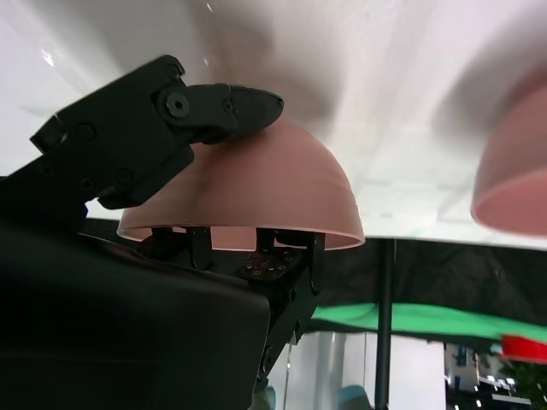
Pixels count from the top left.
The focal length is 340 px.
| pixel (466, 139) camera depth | 22.4 cm |
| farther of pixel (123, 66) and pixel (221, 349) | pixel (123, 66) |
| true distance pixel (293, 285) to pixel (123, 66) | 15.1 cm |
